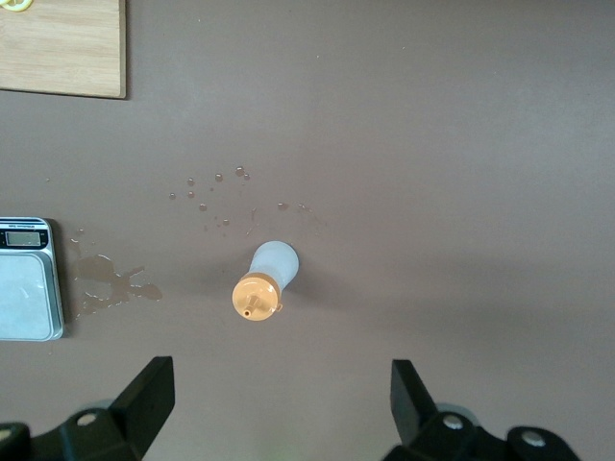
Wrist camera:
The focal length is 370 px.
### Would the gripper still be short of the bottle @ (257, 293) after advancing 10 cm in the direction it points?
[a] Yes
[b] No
a

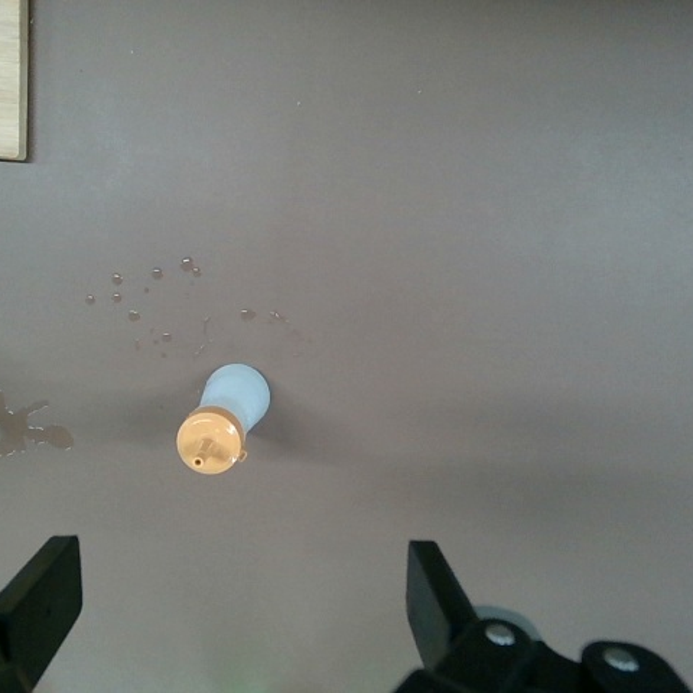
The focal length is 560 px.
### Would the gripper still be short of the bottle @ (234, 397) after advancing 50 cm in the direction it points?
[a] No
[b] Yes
a

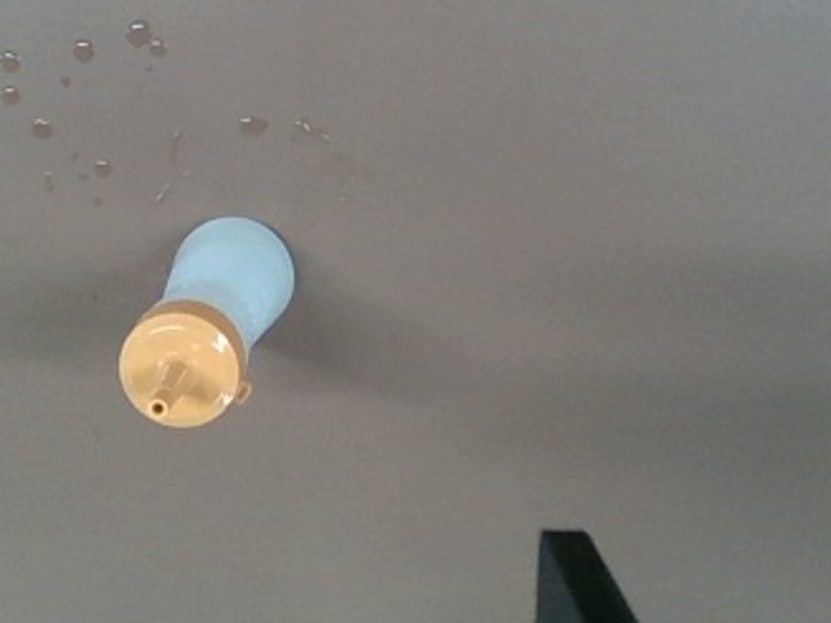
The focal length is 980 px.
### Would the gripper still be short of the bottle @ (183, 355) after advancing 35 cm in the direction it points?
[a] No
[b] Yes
a

